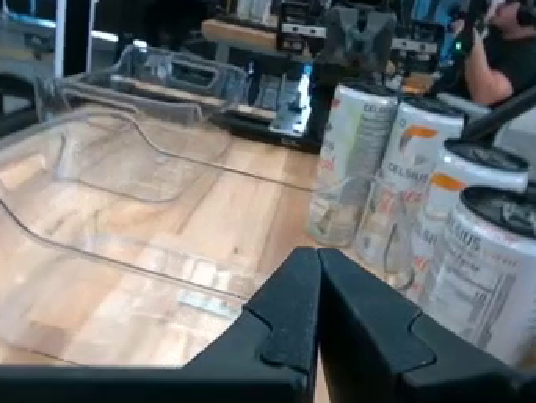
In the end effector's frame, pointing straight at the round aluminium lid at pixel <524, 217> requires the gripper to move down.
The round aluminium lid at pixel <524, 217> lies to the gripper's right.
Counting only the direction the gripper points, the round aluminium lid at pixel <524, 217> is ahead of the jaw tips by 5.4 inches.
